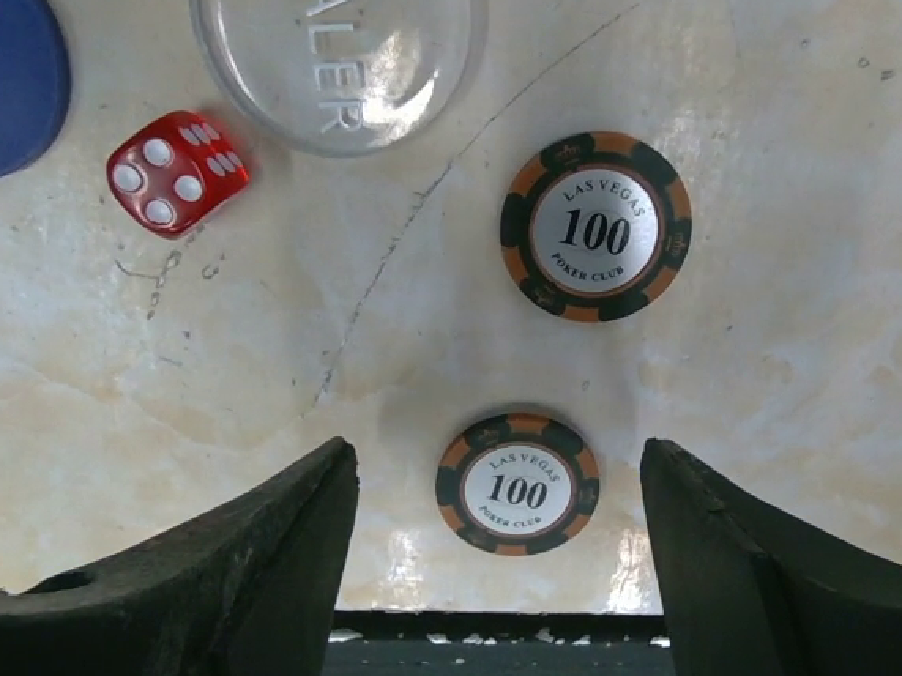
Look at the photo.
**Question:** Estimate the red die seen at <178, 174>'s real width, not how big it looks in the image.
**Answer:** 2.2 centimeters

